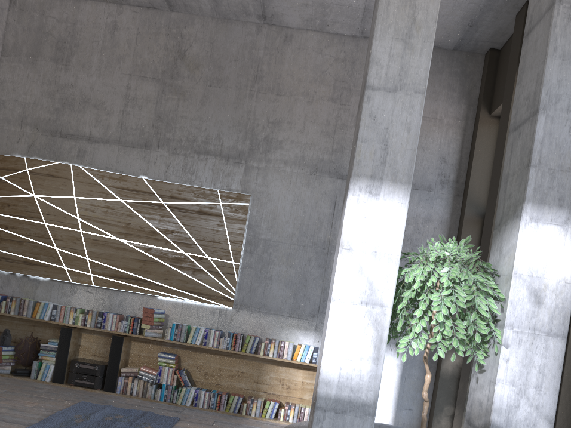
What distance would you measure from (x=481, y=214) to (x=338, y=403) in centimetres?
421

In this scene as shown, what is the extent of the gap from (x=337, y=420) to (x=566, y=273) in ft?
5.83

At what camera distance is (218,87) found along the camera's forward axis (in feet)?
23.9

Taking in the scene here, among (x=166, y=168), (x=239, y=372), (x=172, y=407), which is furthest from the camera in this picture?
(x=166, y=168)

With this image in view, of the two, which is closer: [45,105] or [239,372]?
[239,372]

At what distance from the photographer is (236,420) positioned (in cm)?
608

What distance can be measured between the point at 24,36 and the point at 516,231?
692 cm

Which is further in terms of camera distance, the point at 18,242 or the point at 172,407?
the point at 18,242

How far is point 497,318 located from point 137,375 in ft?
15.2

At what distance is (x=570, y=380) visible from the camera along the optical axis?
3.30 metres

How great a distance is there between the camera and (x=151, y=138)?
7206mm

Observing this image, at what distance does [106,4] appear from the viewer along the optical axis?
24.7 ft

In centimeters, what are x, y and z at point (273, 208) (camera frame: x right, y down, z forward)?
(-16, -7, 701)

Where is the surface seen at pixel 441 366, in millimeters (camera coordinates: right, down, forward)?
(1974, 1912, 6429)

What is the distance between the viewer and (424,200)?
22.8ft

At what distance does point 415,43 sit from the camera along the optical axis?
12.1 feet

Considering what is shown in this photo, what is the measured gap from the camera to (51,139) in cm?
725

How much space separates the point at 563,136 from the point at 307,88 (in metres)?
4.16

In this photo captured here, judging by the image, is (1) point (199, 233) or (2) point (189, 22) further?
(2) point (189, 22)

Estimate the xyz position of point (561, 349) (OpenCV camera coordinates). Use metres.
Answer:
(1.80, 0.88, 3.33)

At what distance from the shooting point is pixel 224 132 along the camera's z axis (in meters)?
7.19

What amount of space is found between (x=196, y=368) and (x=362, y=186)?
418cm

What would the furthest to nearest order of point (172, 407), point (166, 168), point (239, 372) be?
1. point (166, 168)
2. point (239, 372)
3. point (172, 407)
